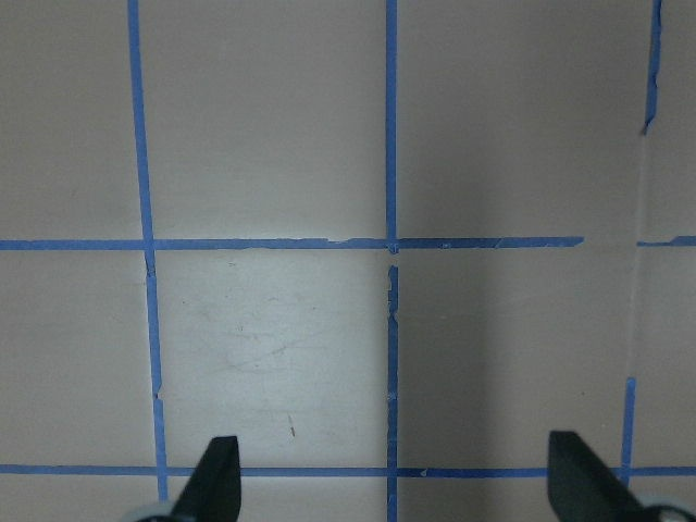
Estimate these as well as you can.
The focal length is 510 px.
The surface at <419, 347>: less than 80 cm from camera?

Yes.

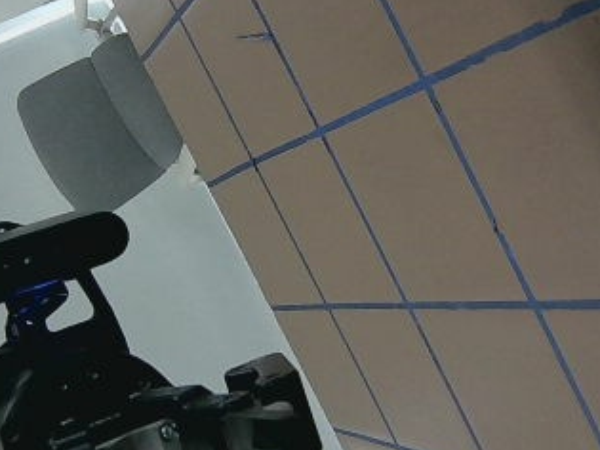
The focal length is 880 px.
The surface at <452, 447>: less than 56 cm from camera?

No.

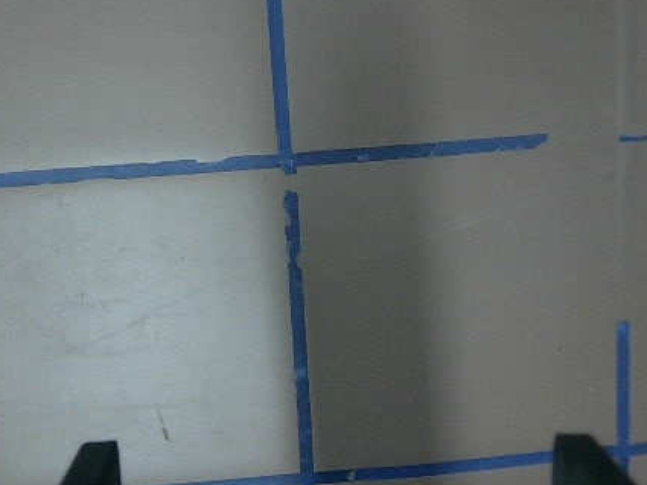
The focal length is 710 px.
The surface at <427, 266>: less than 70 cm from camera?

Yes.

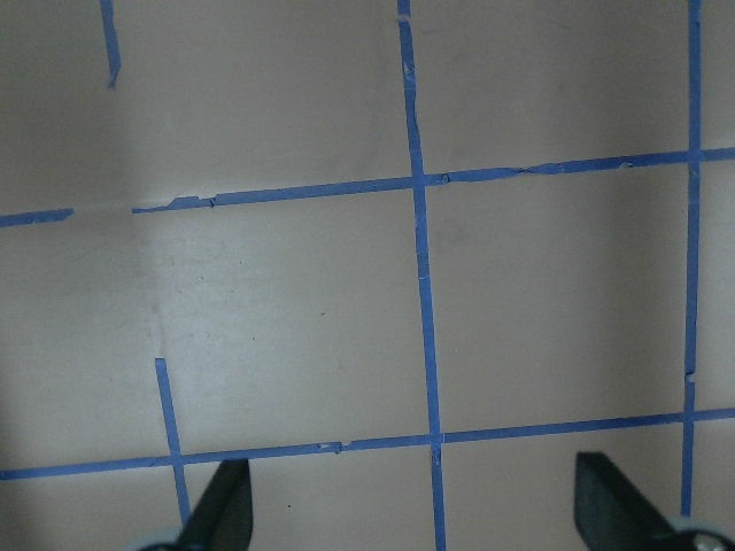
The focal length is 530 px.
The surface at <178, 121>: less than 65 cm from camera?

Yes.

